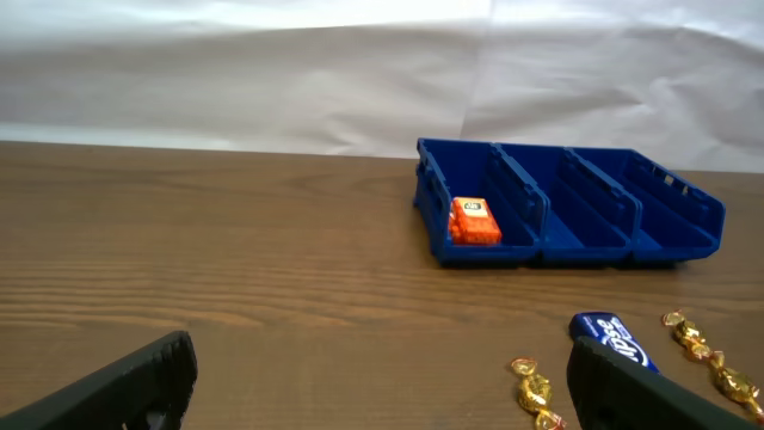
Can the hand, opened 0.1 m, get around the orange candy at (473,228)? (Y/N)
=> Y.
